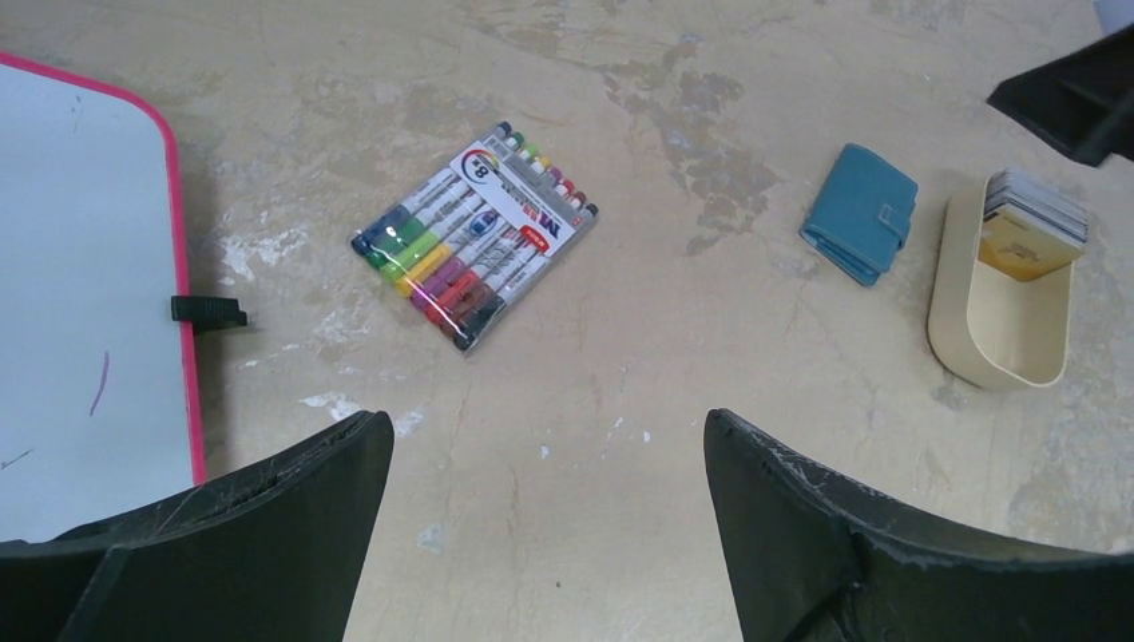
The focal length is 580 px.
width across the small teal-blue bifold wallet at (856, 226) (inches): 3.1
